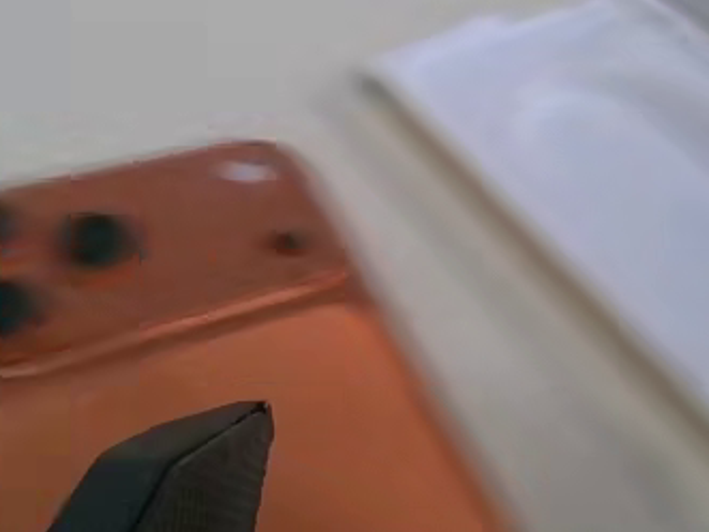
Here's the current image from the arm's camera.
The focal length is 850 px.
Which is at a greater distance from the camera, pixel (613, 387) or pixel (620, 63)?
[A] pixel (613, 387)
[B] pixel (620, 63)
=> B
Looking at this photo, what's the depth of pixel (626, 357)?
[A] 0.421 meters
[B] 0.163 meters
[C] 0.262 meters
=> B
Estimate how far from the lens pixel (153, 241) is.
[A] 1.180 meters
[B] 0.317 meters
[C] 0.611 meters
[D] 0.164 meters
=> D
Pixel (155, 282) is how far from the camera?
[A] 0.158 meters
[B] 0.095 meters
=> A
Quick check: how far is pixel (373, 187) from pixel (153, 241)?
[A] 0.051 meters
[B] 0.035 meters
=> A
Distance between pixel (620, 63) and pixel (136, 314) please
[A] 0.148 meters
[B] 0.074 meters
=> A
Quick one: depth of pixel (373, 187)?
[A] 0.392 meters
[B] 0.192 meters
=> B
